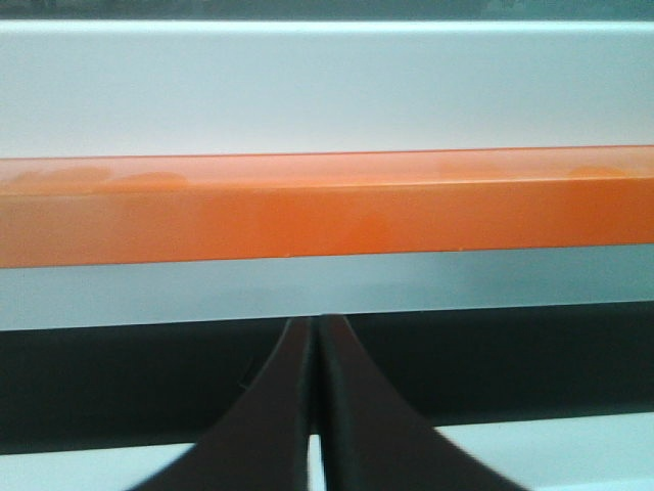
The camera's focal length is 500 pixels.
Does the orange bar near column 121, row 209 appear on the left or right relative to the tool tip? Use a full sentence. Horizontally, the orange bar near column 121, row 209 is offset from the gripper to the left.
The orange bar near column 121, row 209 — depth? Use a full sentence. From where the picture was taken, the orange bar near column 121, row 209 is about 131 millimetres away.
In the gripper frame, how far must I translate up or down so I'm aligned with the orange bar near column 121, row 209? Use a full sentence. The up/down move of the end effector in its own frame that lines it up with the orange bar near column 121, row 209 is 27 millimetres up.
